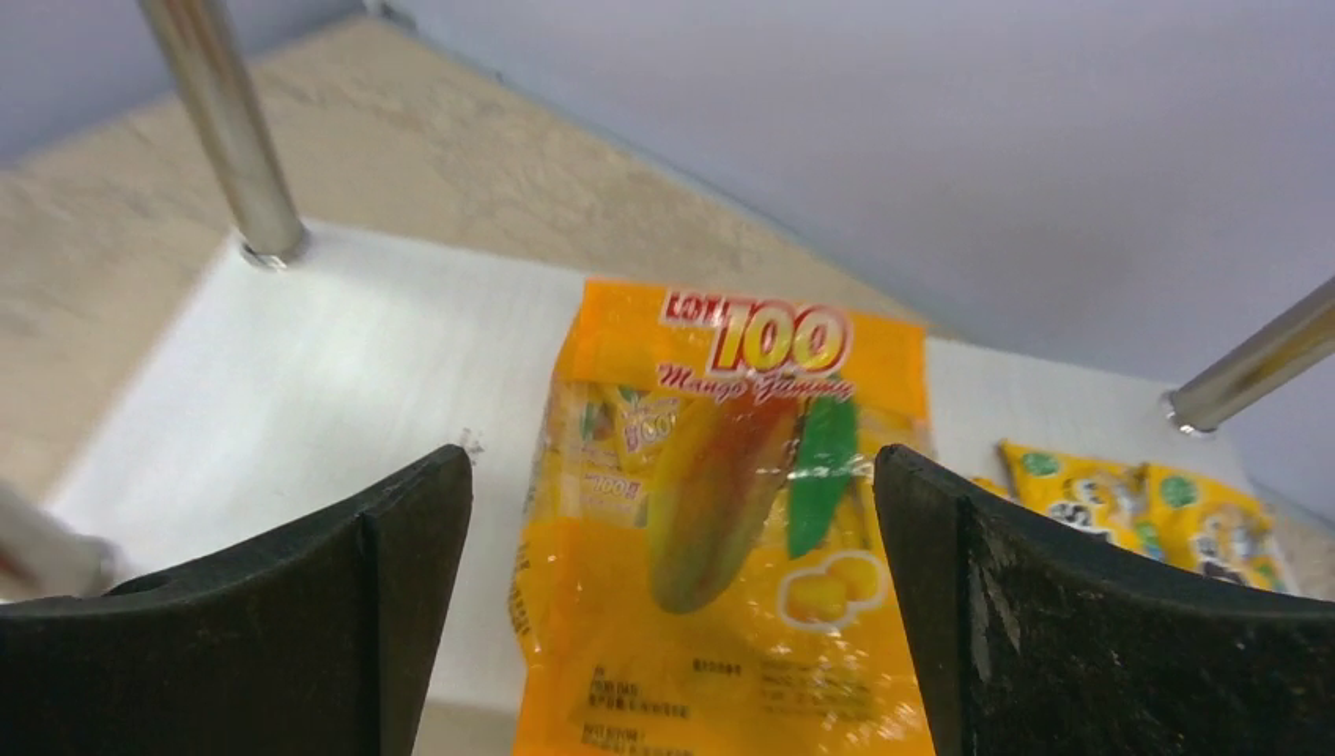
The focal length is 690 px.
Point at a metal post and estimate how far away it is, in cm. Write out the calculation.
Location: (247, 180)
Endpoints: (200, 138), (259, 113)
Size in the image = sqrt((259 - 200)**2 + (138 - 113)**2) = 64 px
True size ~ 2.4 cm
Depth = focal length * true size / size in the image = 690 * 2.4 / 64 = 25.9 cm
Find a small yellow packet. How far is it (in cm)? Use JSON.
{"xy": [1077, 489], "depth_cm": 28.6}
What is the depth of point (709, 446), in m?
0.23
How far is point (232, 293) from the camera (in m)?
0.29
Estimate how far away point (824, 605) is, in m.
0.20
